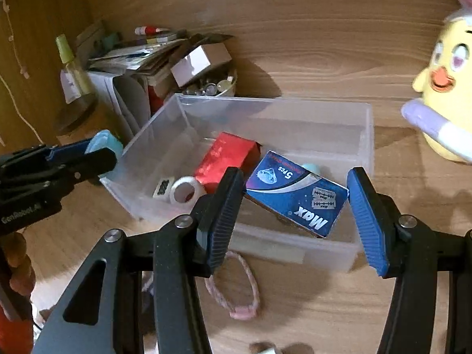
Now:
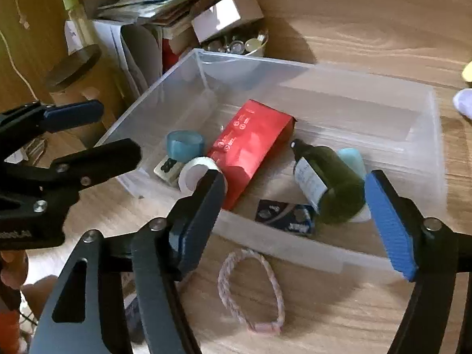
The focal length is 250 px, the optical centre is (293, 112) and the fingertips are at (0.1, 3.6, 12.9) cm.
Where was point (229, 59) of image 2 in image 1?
[204, 100]
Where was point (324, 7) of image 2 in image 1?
[281, 45]
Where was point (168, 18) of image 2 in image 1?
[151, 68]
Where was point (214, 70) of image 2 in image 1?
[193, 110]
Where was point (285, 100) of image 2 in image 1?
[253, 130]
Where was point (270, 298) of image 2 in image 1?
[247, 288]
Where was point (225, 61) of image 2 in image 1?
[201, 101]
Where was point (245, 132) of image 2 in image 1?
[219, 159]
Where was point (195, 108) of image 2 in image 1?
[180, 143]
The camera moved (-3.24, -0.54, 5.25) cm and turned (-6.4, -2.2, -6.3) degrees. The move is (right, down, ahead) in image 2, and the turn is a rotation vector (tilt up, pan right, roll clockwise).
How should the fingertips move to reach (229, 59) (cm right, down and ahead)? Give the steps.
In image 1: (204, 100)
Lens distortion: too large to triangulate
Depth ≈ 25.5 cm
Right of the camera ≈ -6.8 cm
Down from the camera ≈ -5.6 cm
Offset = (right, down, depth) − fingertips = (-6.8, -5.6, 25.5) − (0.1, 3.6, 12.9) = (-6.9, -9.2, 12.6) cm
Is that point where the fingertips would close? no
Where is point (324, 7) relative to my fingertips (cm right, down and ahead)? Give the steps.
In image 1: (281, 45)
Lens distortion: too large to triangulate
Depth ≈ 31.0 cm
Right of the camera ≈ 4.1 cm
Down from the camera ≈ -14.0 cm
Offset = (right, down, depth) − fingertips = (4.1, -14.0, 31.0) − (0.1, 3.6, 12.9) = (4.0, -17.6, 18.1) cm
Is that point where the fingertips would close? no
